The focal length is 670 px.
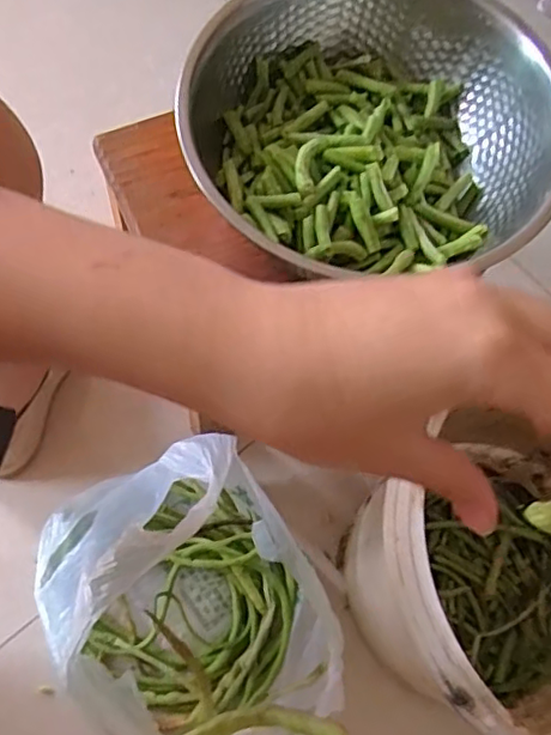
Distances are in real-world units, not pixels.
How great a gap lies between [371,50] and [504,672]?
56.0 centimetres

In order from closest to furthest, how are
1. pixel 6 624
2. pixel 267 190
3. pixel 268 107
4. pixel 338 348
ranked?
pixel 338 348 → pixel 267 190 → pixel 268 107 → pixel 6 624

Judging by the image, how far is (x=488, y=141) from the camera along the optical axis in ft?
1.629

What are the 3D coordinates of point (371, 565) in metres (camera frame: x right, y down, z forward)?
(0.082, 0.171, 0.579)

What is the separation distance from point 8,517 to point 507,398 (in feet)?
1.959

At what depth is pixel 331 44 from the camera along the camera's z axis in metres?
0.509

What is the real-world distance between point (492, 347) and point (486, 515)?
74 mm

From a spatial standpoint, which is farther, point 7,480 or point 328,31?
point 7,480

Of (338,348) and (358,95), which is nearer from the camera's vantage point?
(338,348)

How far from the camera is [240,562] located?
623 millimetres

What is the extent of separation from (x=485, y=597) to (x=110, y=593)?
366 millimetres

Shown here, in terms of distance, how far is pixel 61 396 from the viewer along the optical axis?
705 mm

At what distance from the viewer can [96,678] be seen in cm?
48.5

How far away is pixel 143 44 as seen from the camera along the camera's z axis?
1069 millimetres

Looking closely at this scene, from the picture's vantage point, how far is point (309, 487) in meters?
0.715

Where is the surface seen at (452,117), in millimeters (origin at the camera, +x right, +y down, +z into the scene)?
(133, -188, 519)

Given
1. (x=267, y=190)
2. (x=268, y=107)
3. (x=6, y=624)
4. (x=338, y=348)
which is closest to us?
(x=338, y=348)

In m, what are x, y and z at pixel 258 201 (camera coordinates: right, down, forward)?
(-0.012, -0.107, 0.434)

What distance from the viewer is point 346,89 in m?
0.495

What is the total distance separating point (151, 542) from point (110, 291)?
0.318 m

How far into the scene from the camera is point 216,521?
650 mm

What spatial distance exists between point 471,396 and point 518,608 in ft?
1.798

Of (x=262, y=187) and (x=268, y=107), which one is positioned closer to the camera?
(x=262, y=187)
